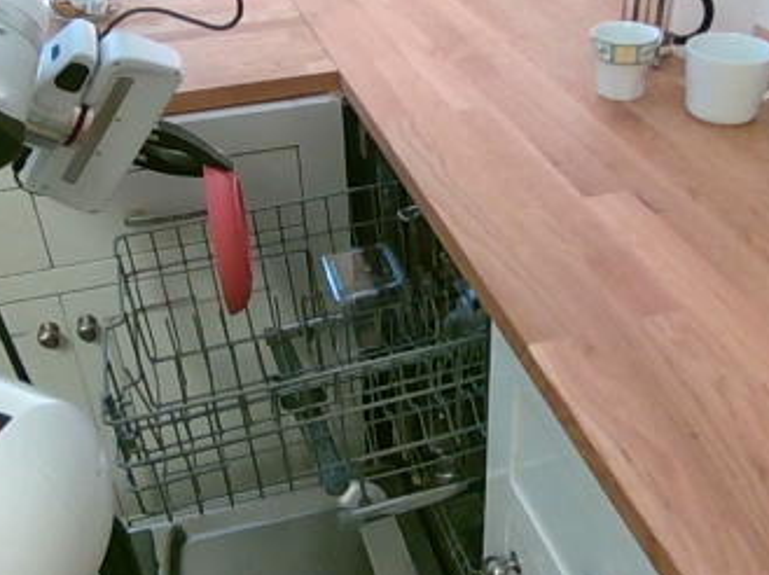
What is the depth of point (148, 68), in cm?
85.2
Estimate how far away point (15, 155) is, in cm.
72.3
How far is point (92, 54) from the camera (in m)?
0.819
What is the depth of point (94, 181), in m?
0.928
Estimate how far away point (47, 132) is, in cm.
84.2
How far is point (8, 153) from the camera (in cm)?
71.5
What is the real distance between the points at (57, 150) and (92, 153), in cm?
3.2
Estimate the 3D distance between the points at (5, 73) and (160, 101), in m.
0.187
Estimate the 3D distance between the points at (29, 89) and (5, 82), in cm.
2.6
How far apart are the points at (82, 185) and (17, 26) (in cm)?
23.3
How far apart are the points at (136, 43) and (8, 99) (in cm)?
18.1
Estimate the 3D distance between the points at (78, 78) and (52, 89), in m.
0.025
